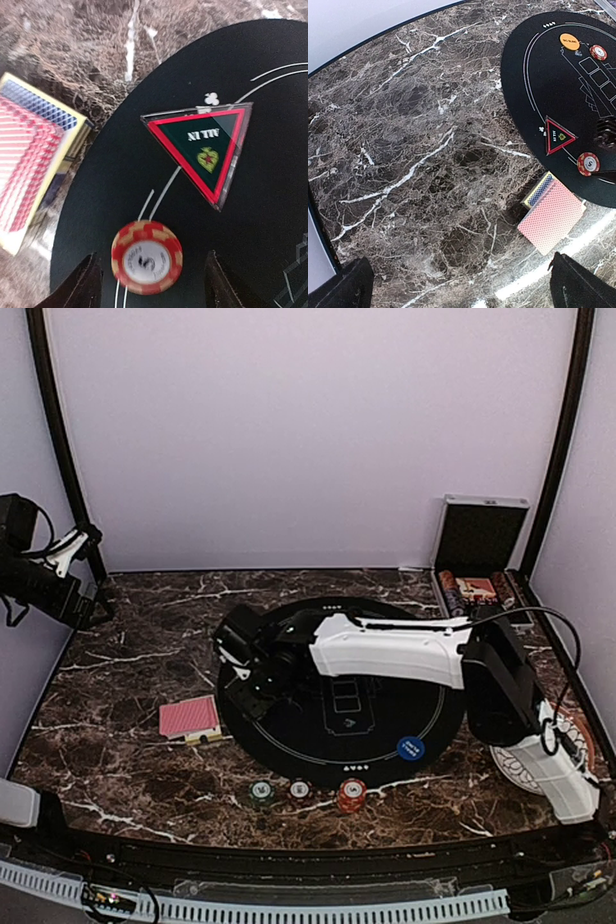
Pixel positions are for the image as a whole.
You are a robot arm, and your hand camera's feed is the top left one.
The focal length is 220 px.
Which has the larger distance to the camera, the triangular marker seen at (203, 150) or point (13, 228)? The triangular marker seen at (203, 150).
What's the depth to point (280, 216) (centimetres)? ~13.0 centimetres.
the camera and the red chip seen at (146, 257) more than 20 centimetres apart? No.
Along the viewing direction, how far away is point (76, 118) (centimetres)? ~11.0 centimetres.
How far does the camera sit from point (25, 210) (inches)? ~3.9 inches.
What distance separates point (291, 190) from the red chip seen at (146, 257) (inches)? ~4.2 inches.
